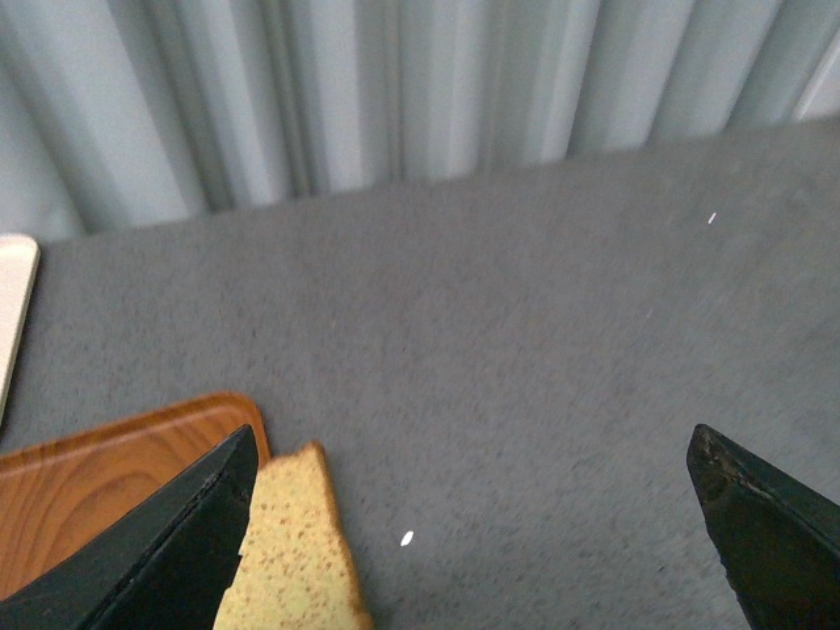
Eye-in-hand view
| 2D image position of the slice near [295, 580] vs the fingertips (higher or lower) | lower |
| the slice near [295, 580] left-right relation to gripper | left |
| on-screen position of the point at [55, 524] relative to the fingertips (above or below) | below |
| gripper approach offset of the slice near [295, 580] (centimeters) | 9.3 |
